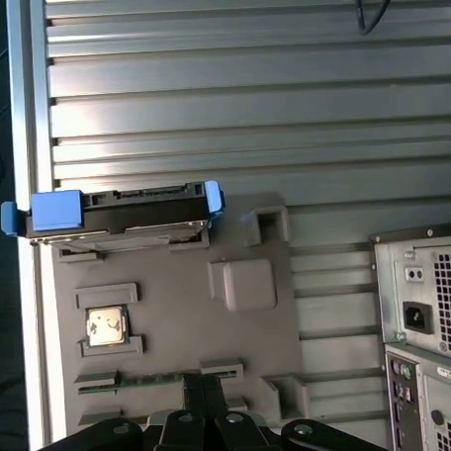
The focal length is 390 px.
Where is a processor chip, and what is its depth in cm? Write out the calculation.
Location: (106, 321)
Opposite edges: (86, 328), (125, 324)
Apparent span = √((125 − 86)² + (328 − 324)²) = 39 px
True span ≈ 3.5 cm
Distance from the camera = focal length × true span ÷ apparent span = 390 × 3.5 ÷ 39 = 35.0 cm
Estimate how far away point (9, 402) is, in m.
1.15
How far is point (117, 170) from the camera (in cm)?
36.8
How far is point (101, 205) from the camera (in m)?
0.21
